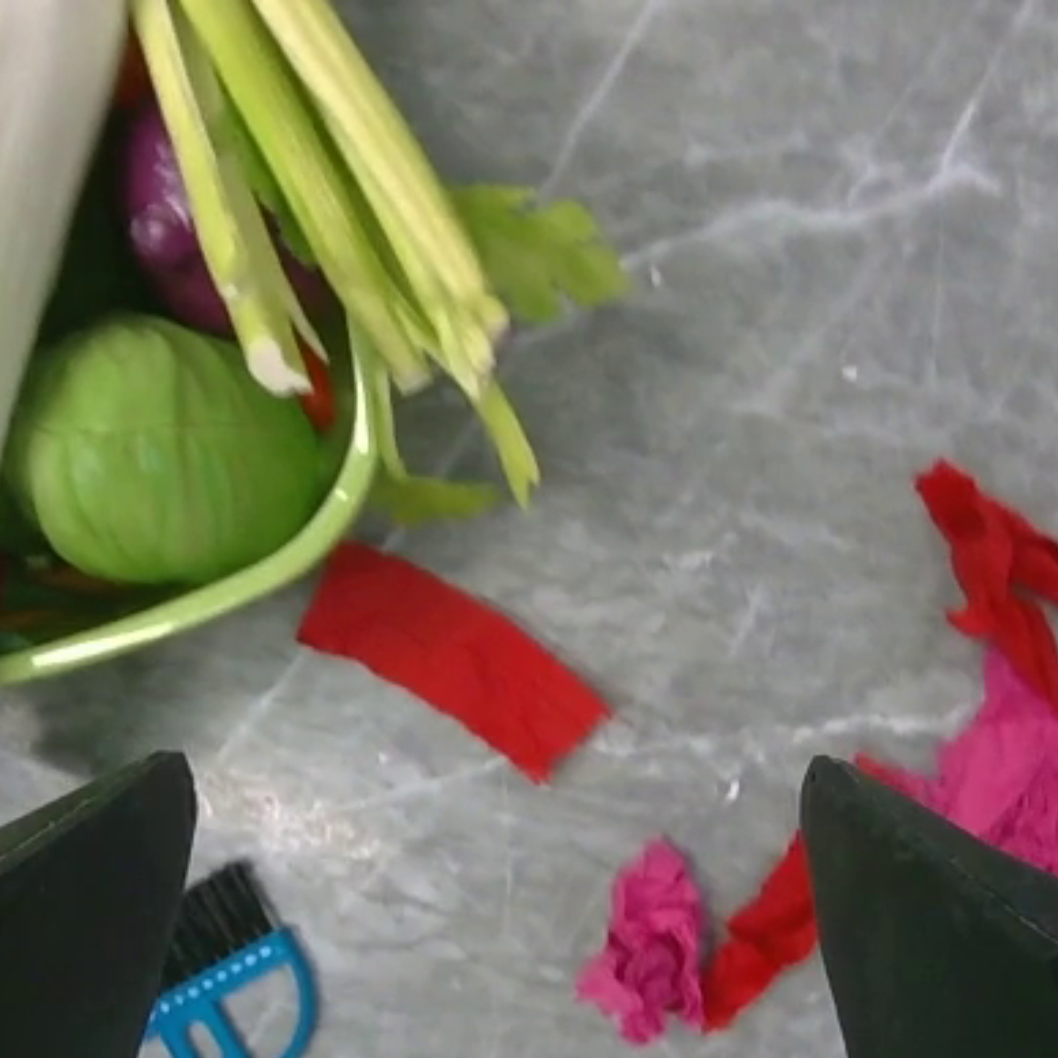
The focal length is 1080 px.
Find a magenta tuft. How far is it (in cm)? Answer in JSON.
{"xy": [650, 939], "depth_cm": 37.5}
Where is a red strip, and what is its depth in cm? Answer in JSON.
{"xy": [448, 655], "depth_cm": 39.6}
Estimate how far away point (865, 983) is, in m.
0.122
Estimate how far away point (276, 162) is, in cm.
28.0
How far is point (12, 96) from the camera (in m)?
0.273
